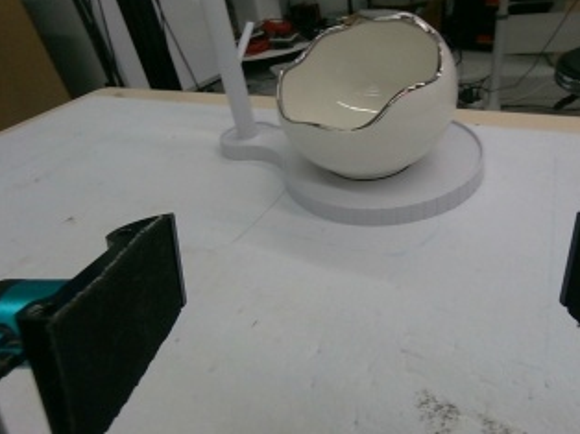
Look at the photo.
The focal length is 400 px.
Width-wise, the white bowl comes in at 12cm.
